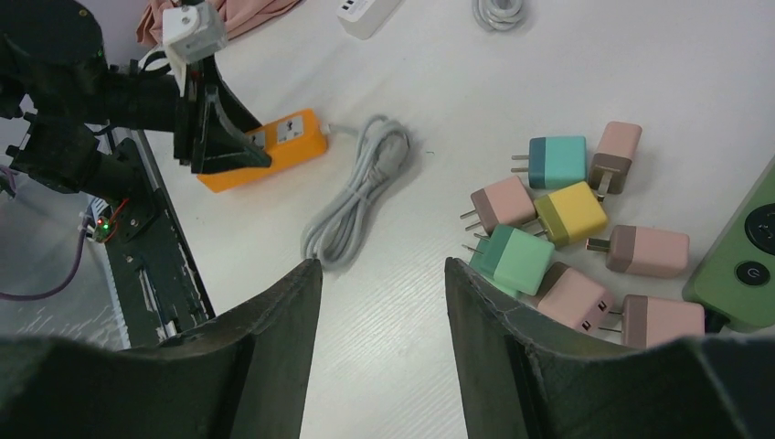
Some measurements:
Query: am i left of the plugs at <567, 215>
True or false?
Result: True.
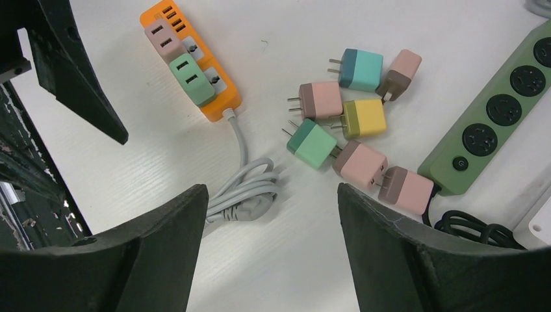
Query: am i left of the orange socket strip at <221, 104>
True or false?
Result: False.
